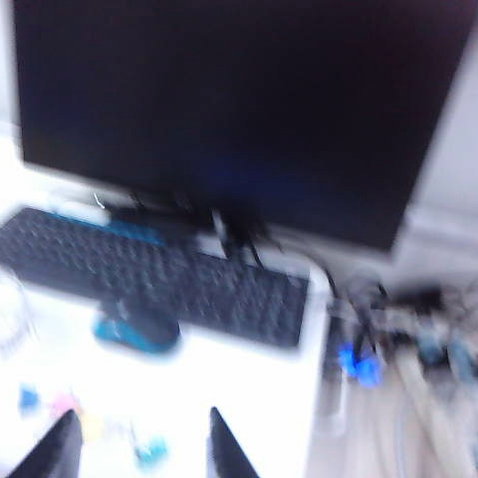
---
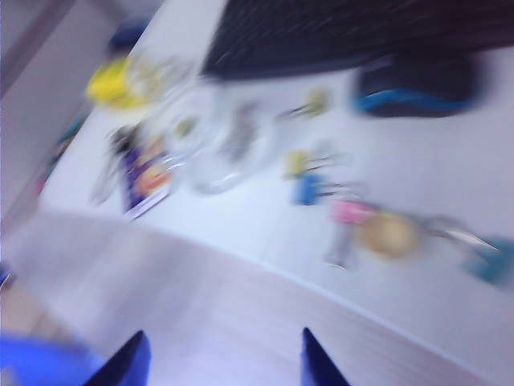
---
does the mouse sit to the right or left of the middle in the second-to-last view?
left
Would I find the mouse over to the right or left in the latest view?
right
